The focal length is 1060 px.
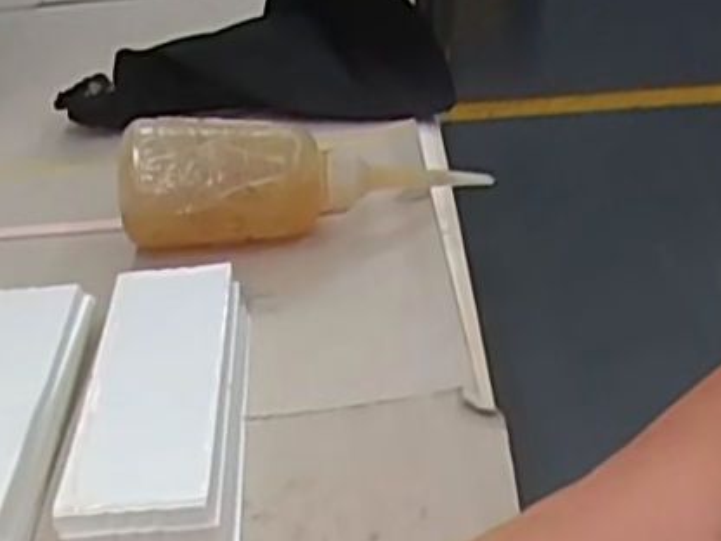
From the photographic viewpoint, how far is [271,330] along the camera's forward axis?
0.479 m

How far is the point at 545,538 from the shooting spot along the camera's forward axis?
0.905 ft

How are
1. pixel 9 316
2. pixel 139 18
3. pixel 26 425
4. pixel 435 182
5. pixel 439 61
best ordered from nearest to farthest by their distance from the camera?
pixel 26 425, pixel 9 316, pixel 435 182, pixel 439 61, pixel 139 18

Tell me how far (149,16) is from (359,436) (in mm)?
667

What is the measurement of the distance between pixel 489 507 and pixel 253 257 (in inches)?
8.35

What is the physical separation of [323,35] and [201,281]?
1.141ft

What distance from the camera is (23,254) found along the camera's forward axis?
0.576m

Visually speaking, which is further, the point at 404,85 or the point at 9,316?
the point at 404,85

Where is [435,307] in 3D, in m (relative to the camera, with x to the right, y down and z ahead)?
(0.034, 0.017, 0.489)

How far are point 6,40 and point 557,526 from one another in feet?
2.718

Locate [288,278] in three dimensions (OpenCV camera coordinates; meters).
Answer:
(-0.036, 0.004, 0.524)

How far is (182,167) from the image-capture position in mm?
515

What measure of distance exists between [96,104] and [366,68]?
219 millimetres

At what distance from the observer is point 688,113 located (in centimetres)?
262.8

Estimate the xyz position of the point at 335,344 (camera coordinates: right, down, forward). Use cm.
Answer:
(-1.1, 3.2, 47.0)

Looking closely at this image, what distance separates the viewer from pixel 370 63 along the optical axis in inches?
31.70

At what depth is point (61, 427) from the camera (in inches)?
16.99

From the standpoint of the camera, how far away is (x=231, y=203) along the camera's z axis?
522 mm

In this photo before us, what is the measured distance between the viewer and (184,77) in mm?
689

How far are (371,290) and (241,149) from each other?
9.5 cm

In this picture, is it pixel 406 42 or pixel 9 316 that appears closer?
pixel 9 316

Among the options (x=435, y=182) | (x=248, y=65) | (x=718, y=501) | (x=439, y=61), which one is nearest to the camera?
(x=718, y=501)

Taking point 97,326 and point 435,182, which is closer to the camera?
point 97,326
